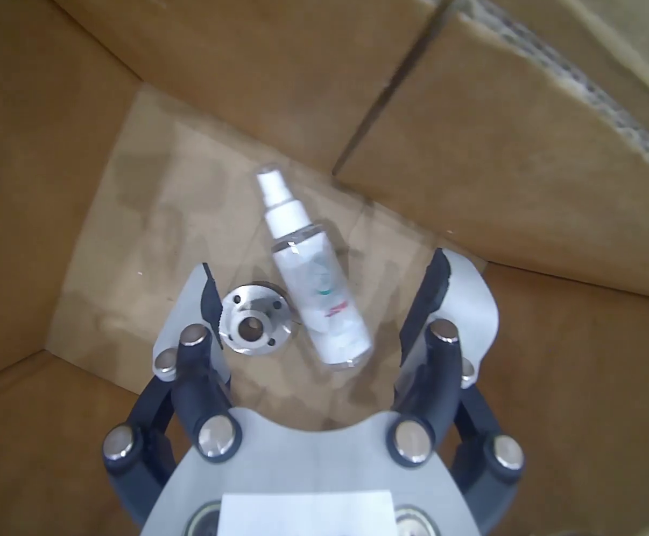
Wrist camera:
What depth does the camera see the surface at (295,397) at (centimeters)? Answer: Seen from the camera, the surface at (295,397) lies at a depth of 21.1 cm.
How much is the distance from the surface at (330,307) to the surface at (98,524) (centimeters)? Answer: The surface at (98,524) lies at a distance from the surface at (330,307) of about 17.3 cm.
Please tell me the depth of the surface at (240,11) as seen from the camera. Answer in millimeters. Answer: The camera sees the surface at (240,11) at a depth of 68 mm.
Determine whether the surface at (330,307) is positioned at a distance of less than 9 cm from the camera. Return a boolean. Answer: false
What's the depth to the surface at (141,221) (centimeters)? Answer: The camera sees the surface at (141,221) at a depth of 17.9 cm.
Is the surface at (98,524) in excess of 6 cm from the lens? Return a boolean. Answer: true
